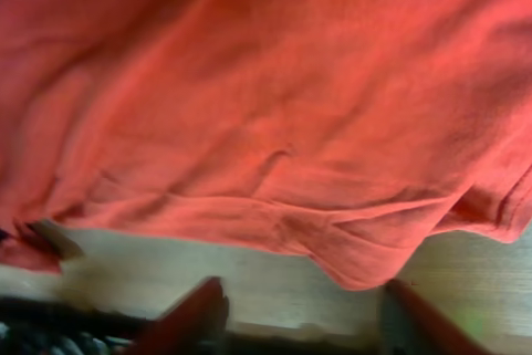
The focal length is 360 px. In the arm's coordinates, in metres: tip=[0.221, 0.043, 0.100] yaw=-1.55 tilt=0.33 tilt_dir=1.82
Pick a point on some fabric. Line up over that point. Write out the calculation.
Fabric: pixel (325, 114)
Going straight down, the gripper lands at: (367, 143)
Gap right in the picture ≈ -0.023 m
Gap up in the picture ≈ 0.011 m
Picture right, in the arm's axes = (cos(yaw), sin(yaw)) = (cos(-1.55), sin(-1.55)) = (0.021, -1.000)
Picture up, in the arm's axes = (-sin(yaw), cos(yaw)) = (1.000, 0.021)
Move = gap right * picture right + gap up * picture up = -0.023 * (0.021, -1.000) + 0.011 * (1.000, 0.021) = (0.011, 0.023) m
Target = tip + move = (0.221, 0.043) + (0.011, 0.023) = (0.232, 0.066) m
Length of the move = sqrt(0.011^2 + 0.023^2) = 0.025 m
Lined up before the move (within 0.02 m)? 0.025 >= 0.02, so no
